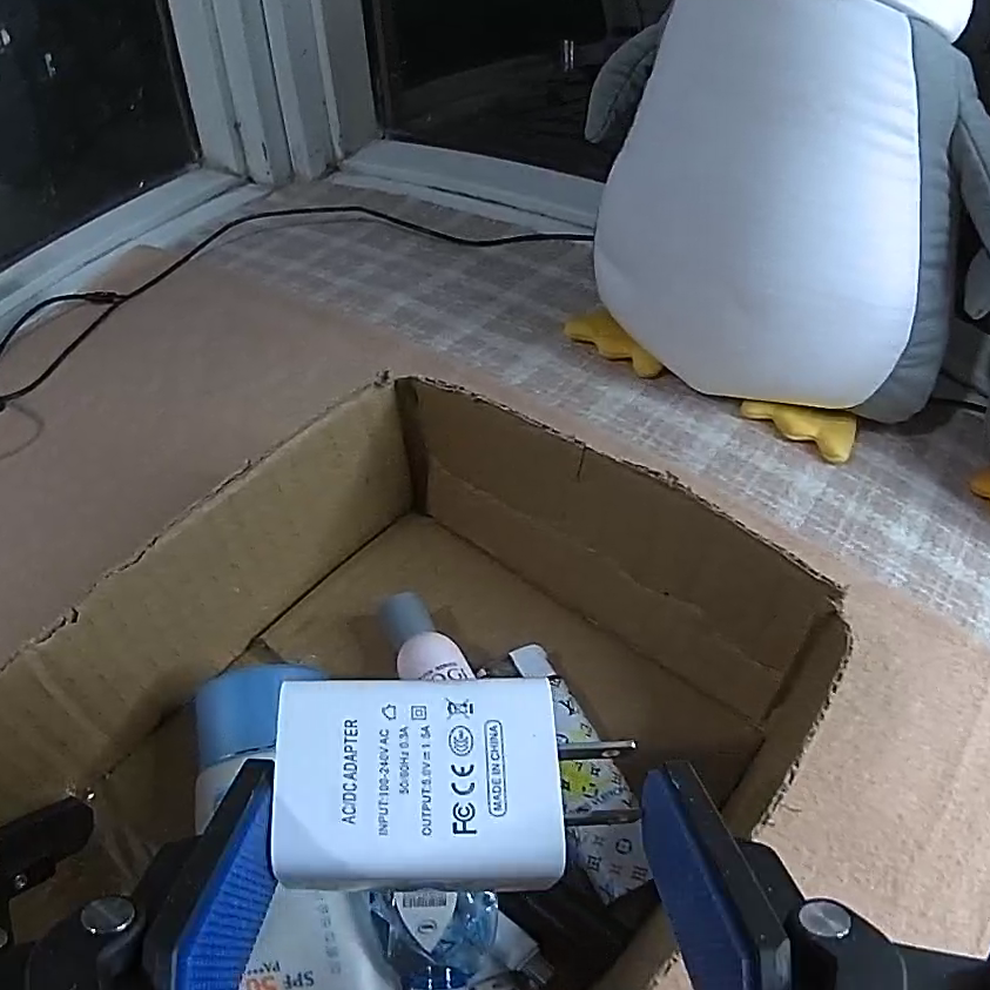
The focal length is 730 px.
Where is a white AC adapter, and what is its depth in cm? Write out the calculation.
Location: (421, 788)
Endpoints: (275, 786), (561, 783)
Size in pixels = √((561 - 275)² + (786 - 783)²) = 286 px
True size ≈ 4.5 cm
Distance from the camera = focal length · true size / size in pixels = 730 · 4.5 / 286 = 11.5 cm
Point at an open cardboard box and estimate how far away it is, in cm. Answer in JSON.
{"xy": [614, 536], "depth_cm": 21.6}
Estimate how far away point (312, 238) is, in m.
0.457
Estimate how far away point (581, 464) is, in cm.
20.9
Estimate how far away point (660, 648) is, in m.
0.224
